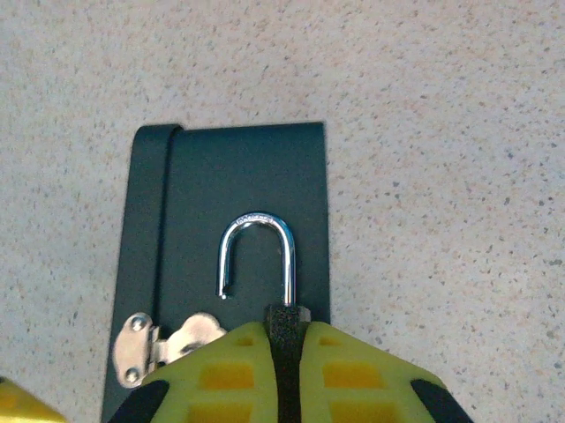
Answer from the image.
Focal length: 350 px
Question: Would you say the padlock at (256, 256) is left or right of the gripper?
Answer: left

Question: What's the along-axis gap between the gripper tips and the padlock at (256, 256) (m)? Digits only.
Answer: 0.032

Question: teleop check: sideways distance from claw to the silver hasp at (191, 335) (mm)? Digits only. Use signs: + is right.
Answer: -32

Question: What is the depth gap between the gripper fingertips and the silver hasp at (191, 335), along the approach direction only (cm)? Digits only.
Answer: 1.6

